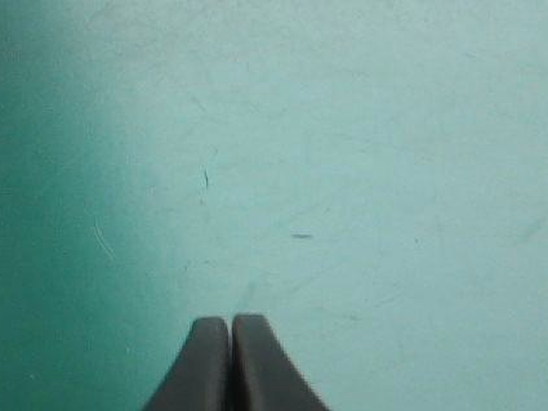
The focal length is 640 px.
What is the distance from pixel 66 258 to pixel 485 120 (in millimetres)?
204

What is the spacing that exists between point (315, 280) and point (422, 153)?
0.082 m

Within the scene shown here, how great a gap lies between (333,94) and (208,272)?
0.111m

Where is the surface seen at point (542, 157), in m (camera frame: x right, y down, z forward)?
(0.123, -0.022, 0.306)

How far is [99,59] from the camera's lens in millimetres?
312

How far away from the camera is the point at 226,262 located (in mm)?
270

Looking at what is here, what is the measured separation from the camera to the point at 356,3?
34.2 cm

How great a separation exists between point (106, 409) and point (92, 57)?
171mm

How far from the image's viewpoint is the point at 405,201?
290mm

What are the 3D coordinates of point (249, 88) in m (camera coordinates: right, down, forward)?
(-0.012, -0.058, 0.312)

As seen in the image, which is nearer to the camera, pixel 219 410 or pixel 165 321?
pixel 219 410

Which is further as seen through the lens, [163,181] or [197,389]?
[163,181]

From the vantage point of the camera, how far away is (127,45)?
0.318m

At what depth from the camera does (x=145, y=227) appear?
0.898 ft

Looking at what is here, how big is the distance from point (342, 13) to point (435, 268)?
0.145m

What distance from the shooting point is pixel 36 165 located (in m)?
0.283

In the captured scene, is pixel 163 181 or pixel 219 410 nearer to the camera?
pixel 219 410

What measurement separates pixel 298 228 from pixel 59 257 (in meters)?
0.103

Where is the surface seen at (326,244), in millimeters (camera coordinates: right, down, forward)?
(23, 17, 277)

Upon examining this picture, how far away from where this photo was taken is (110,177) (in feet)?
0.930

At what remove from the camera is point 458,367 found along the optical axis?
25.8 centimetres
